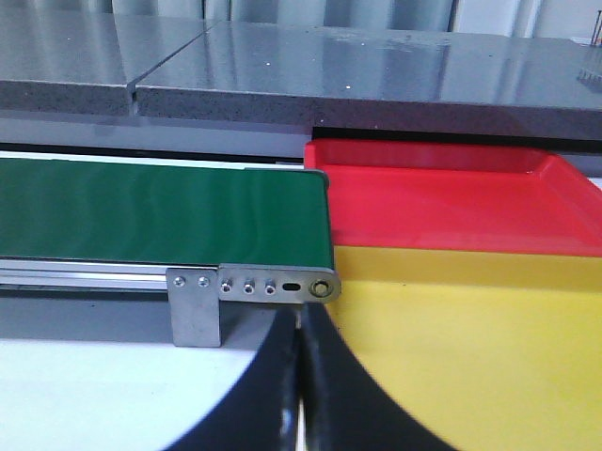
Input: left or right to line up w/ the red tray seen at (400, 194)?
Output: Right.
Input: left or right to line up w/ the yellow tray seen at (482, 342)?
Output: Right.
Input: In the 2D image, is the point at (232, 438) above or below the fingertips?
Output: Below.
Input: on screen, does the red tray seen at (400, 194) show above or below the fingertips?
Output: Above.
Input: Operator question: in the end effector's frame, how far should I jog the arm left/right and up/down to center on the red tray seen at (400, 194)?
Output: Right 4.5 inches, down 3.9 inches.
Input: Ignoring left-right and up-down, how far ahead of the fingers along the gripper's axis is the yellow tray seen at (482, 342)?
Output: Roughly 7.6 inches.
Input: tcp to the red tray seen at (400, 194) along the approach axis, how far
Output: Roughly 16.6 inches.
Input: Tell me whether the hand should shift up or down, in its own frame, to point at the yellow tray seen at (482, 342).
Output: Down.
